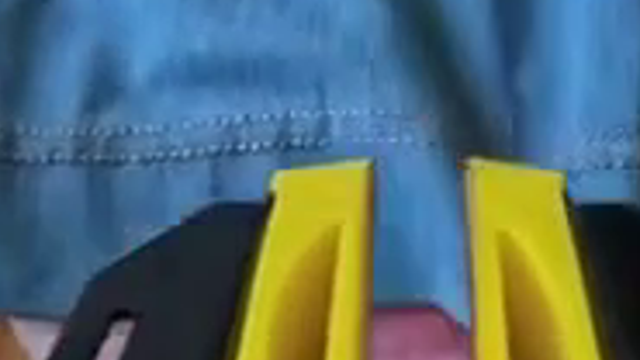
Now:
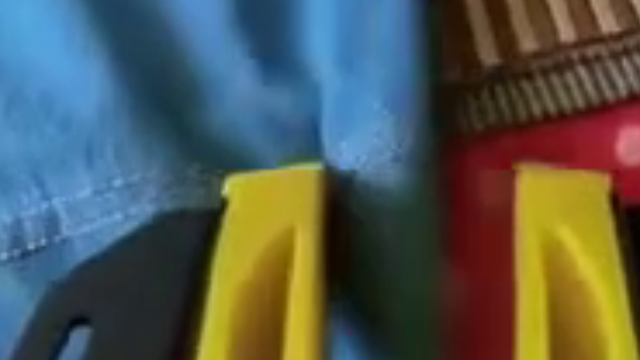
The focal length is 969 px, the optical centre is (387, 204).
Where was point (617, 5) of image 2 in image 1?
out of view
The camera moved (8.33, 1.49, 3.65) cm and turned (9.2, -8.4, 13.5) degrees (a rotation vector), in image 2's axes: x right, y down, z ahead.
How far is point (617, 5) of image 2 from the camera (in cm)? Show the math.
Match in image 1: out of view, so can't triangulate
Estimated depth: about 18.3 cm
